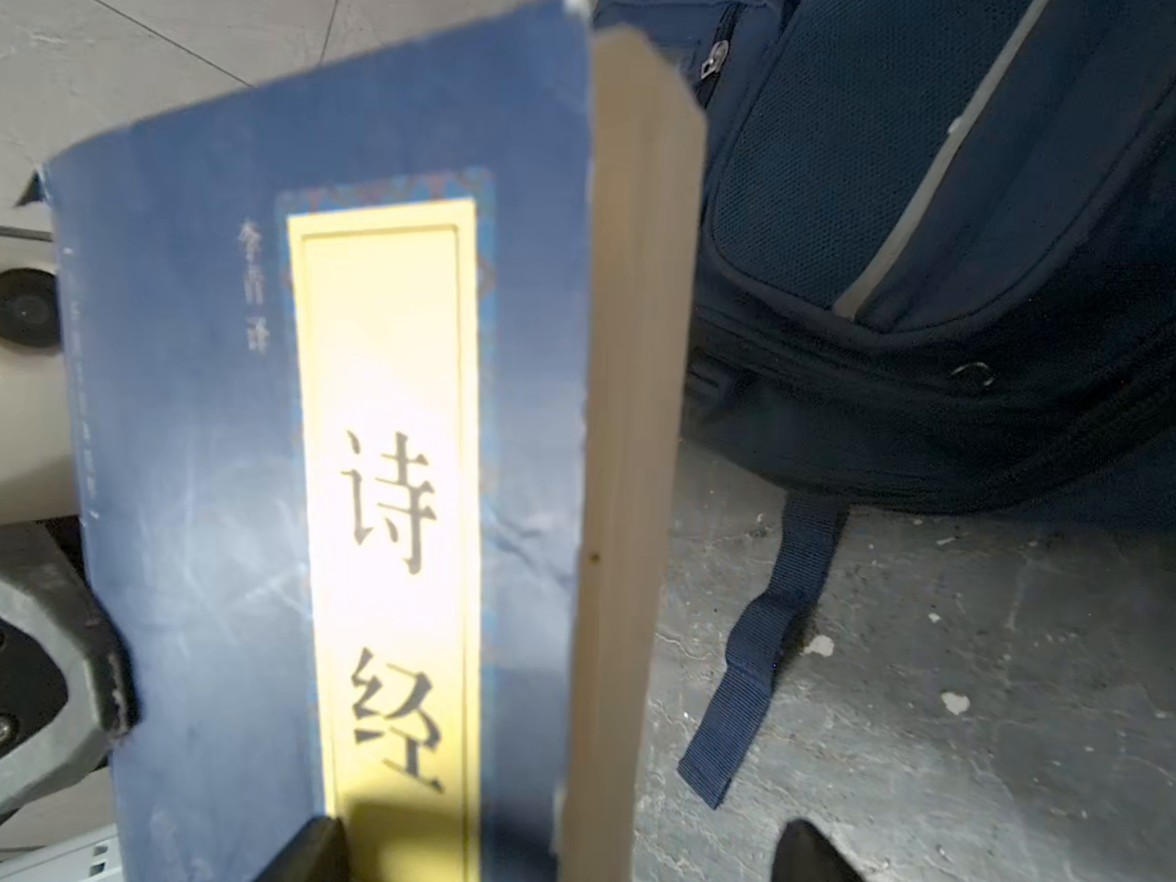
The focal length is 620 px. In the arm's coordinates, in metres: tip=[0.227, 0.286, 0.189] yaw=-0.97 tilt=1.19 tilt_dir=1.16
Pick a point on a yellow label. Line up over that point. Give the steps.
Yellow label: at (381, 261)
Going straight down, the gripper lands at: (1007, 817)
Gap right in the image ≈ 0.029 m (measured parallel to the ground, though from here the point appears left of the landing spot)
Gap up in the image ≈ 0.060 m
Image right, in the arm's axes = (cos(yaw), sin(yaw)) = (cos(-0.97), sin(-0.97)) = (0.565, -0.825)
Image up, in the arm's axes = (-sin(yaw), cos(yaw)) = (0.825, 0.565)
Move = gap right · image right + gap up · image up = 0.029 · (0.565, -0.825) + 0.060 · (0.825, 0.565) = (0.066, 0.010) m
Target = tip + move = (0.227, 0.286) + (0.066, 0.010) = (0.293, 0.296) m
Distance to move = √(0.066² + 0.010²) = 0.067 m
Lined up to begin with (within 0.02 m)? 0.067 ≥ 0.02, so no
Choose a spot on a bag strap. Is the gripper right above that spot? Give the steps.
Bag strap: at (813, 519)
Going straight down, the gripper lands at: (1007, 817)
Gap right in the image ≈ -0.042 m
Gap up in the image ≈ 0.106 m
Image right, in the arm's axes = (cos(yaw), sin(yaw)) = (cos(-0.97), sin(-0.97)) = (0.565, -0.825)
Image up, in the arm's axes = (-sin(yaw), cos(yaw)) = (0.825, 0.565)
Move = gap right · image right + gap up · image up = -0.042 · (0.565, -0.825) + 0.106 · (0.825, 0.565) = (0.064, 0.095) m
Target = tip + move = (0.227, 0.286) + (0.064, 0.095) = (0.291, 0.381) m
Distance to move = √(0.064² + 0.095²) = 0.115 m
Lined up (within 0.02 m)? 0.115 ≥ 0.02, so no
